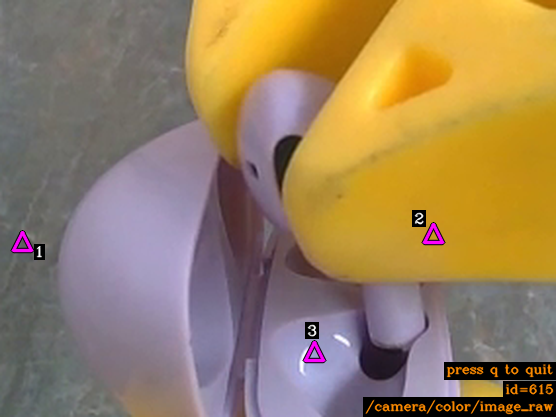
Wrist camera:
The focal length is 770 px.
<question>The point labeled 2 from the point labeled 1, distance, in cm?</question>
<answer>42.1</answer>
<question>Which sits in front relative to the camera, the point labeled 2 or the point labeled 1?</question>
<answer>point labeled 2</answer>
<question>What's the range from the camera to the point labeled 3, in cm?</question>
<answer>7.7</answer>
